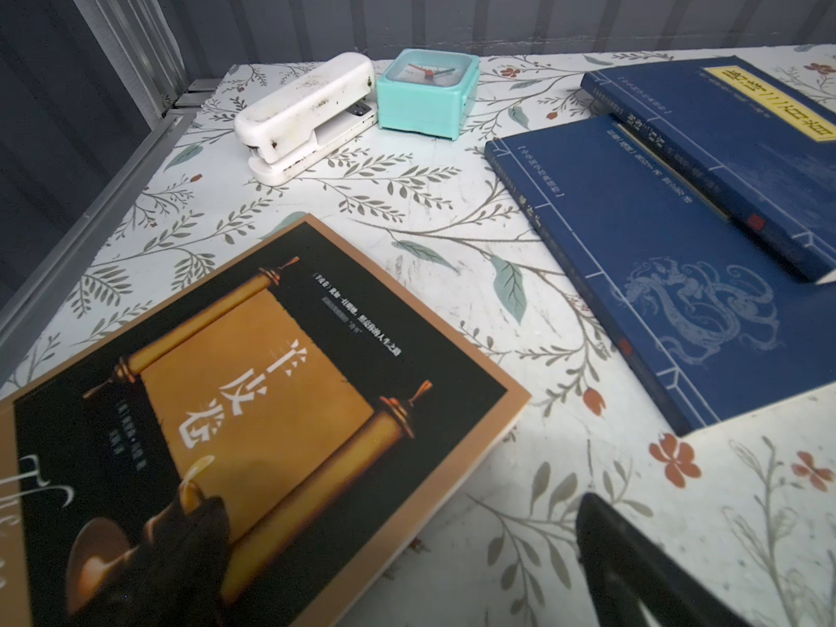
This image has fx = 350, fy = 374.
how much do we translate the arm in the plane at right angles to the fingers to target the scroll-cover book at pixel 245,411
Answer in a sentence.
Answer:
The offset is 0.055 m to the left and 0.002 m up.
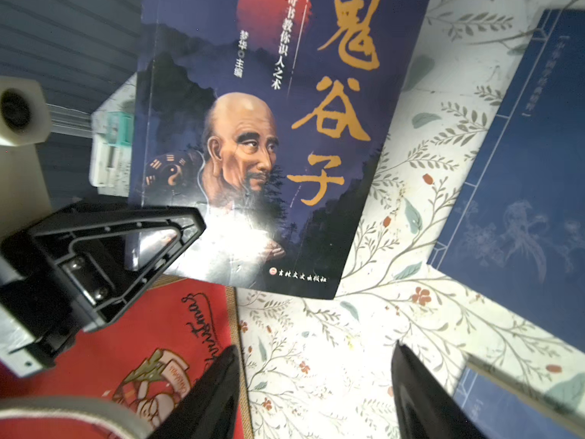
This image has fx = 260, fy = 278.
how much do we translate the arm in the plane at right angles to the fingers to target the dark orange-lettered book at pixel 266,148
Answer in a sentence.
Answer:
The offset is 0.034 m to the left and 0.051 m up.
